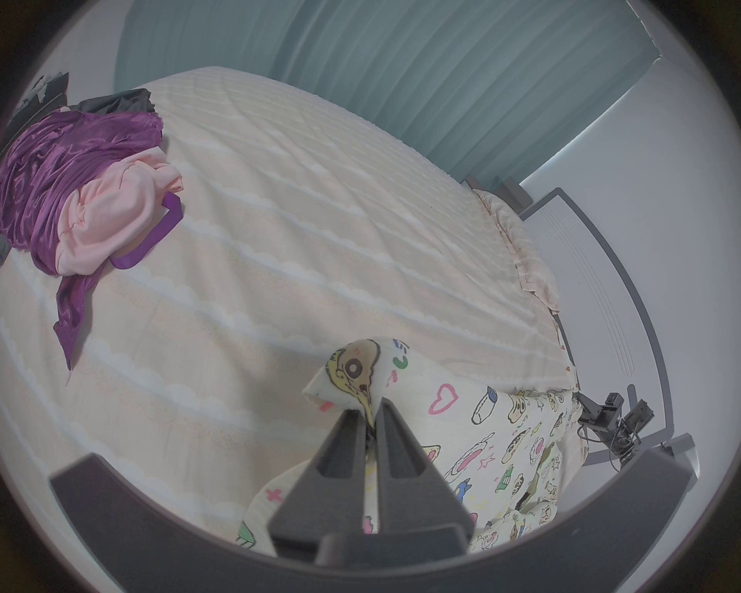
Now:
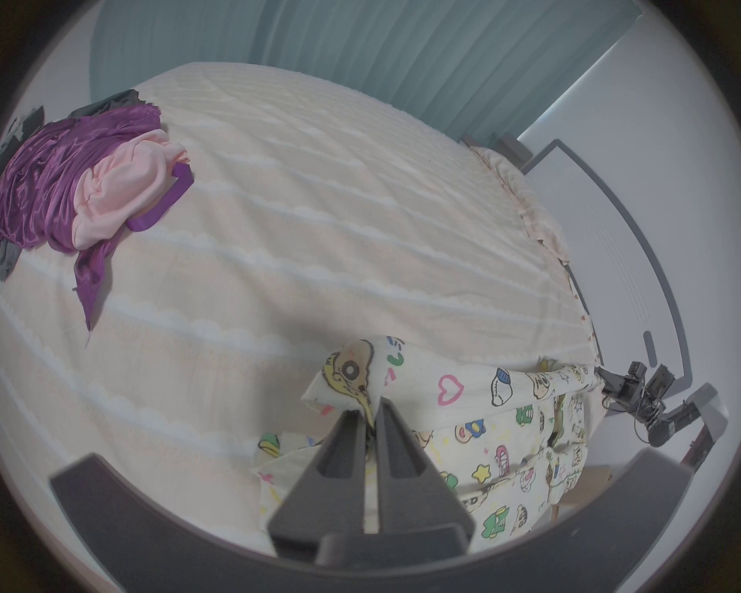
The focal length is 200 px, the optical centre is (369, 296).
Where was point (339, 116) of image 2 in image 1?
[347, 151]
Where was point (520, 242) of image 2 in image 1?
[512, 295]
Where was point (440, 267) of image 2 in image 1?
[428, 334]
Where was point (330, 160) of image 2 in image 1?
[329, 205]
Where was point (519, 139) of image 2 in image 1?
[521, 184]
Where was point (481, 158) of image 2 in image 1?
[483, 203]
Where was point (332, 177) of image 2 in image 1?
[328, 227]
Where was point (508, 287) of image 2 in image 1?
[494, 348]
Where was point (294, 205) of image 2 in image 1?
[283, 260]
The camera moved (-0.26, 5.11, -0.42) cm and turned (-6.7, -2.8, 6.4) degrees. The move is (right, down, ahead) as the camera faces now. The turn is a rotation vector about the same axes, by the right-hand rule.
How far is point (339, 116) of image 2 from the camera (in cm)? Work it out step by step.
Match in image 1: (347, 151)
Lens distortion: too large to triangulate
Depth ≈ 39.7 cm
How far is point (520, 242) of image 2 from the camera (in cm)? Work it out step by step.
Match in image 1: (512, 295)
Lens distortion: too large to triangulate
Depth ≈ 50.7 cm
